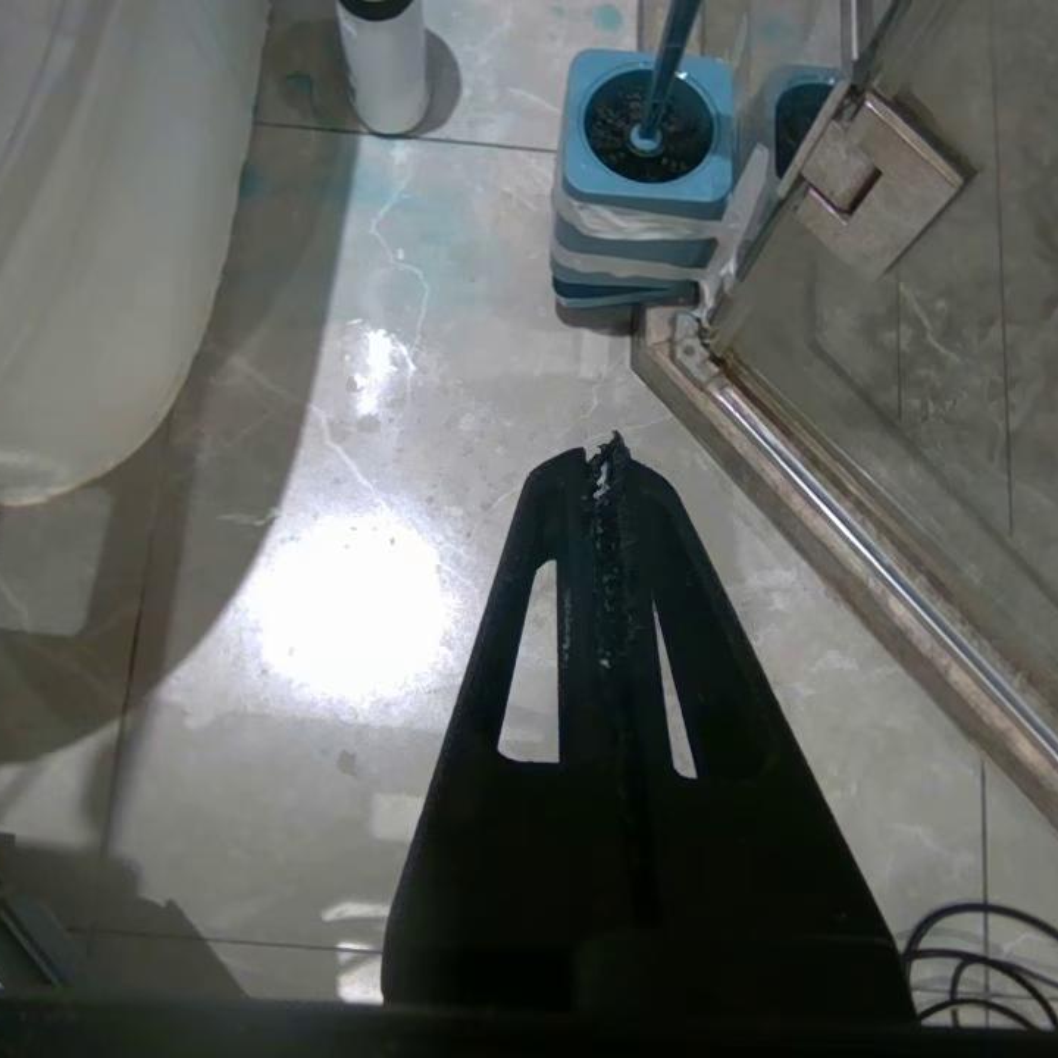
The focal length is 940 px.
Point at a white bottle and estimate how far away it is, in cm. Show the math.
Location: (385, 59)
Endpoints: (347, 68), (426, 64)
Size in pixels = √((426 − 347)² + (68 − 64)²) = 79 px
True size ≈ 5.6 cm
Depth = focal length × true size / size in pixels = 940 × 5.6 / 79 = 66.6 cm
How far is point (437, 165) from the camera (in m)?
0.718
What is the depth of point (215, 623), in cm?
63.3
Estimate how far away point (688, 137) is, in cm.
54.6
